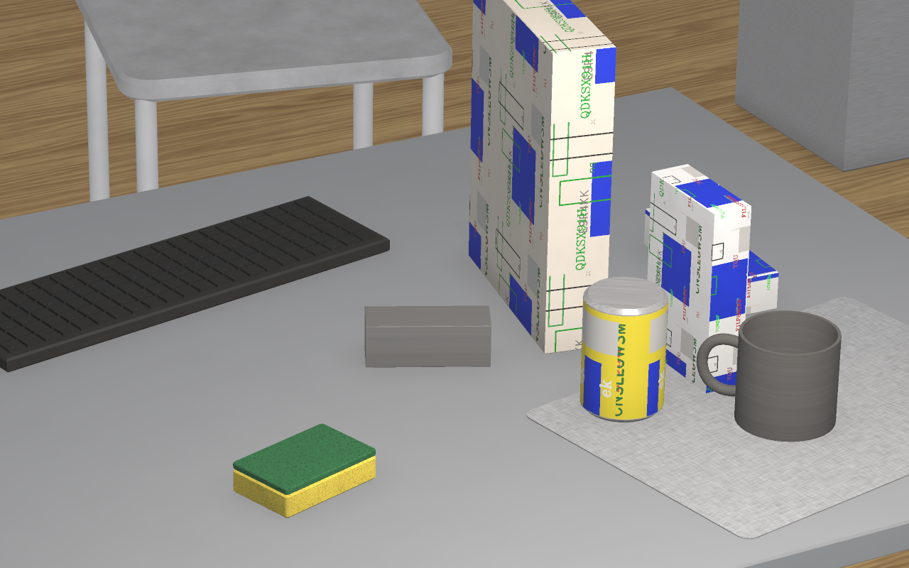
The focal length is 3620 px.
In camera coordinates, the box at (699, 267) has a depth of 3.18 metres.
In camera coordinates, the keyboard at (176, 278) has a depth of 3.38 metres.
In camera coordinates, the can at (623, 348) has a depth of 3.13 metres.
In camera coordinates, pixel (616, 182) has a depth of 3.64 metres.
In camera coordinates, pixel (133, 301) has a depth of 3.34 metres.
